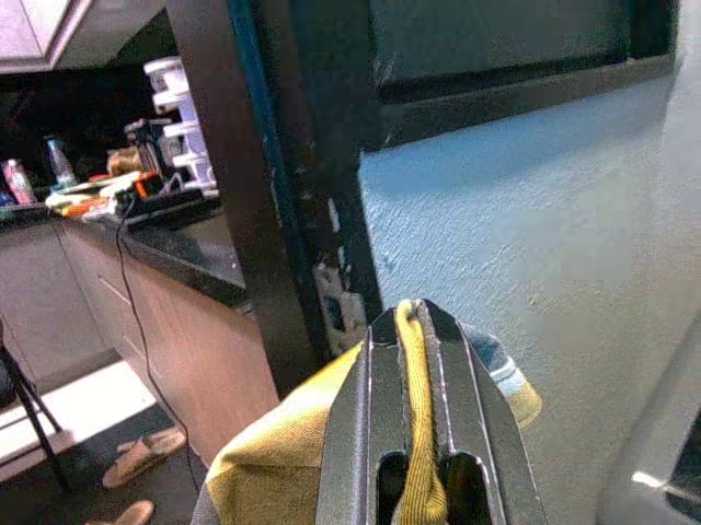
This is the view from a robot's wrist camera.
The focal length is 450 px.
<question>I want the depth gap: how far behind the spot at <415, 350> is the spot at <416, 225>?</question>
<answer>Around 0.201 m, I think.</answer>
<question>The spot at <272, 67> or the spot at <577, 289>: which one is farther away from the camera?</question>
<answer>The spot at <577, 289> sits farther back.</answer>
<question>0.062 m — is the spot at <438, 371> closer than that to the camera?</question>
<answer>no</answer>
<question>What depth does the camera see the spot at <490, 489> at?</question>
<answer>Looks like 0.062 m.</answer>
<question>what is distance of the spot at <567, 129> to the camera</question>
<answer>Roughly 0.411 m.</answer>
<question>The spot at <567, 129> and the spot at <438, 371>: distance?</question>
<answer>~0.404 m</answer>
